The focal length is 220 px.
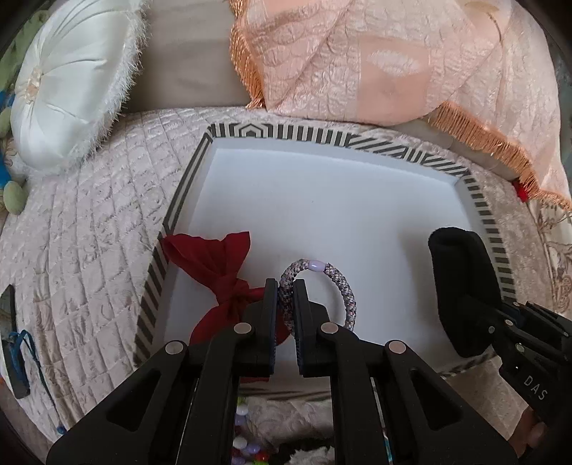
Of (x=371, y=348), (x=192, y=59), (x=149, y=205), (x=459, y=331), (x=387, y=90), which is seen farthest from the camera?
(x=192, y=59)

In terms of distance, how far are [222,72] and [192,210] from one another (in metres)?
0.264

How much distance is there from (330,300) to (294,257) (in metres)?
0.043

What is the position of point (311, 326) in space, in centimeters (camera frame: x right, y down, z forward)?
(1.2, 3.7, 8.3)

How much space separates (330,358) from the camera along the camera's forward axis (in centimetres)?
6.8

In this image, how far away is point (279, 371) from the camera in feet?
0.428

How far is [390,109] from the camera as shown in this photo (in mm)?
251

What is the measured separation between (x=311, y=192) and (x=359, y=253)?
7.3 cm

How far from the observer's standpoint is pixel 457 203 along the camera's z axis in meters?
0.222

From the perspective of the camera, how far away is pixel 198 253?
0.142 m

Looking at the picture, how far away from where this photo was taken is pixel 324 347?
0.073 meters

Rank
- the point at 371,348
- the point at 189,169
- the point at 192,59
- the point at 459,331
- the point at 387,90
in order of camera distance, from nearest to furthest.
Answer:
the point at 371,348 < the point at 459,331 < the point at 189,169 < the point at 387,90 < the point at 192,59

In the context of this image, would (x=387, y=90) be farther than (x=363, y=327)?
Yes

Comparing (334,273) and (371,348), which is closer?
(371,348)

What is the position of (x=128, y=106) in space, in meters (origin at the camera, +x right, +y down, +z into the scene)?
(-0.320, -0.266, 0.315)

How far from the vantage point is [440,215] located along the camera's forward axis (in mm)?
207

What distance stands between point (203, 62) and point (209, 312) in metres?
0.375

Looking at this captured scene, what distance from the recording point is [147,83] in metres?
0.286

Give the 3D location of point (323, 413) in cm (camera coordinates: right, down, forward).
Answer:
(2.8, 12.6, 11.6)

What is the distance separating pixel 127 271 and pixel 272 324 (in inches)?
6.14

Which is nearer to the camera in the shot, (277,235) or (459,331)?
(459,331)

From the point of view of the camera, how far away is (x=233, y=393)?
55mm

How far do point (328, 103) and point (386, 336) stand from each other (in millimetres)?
290
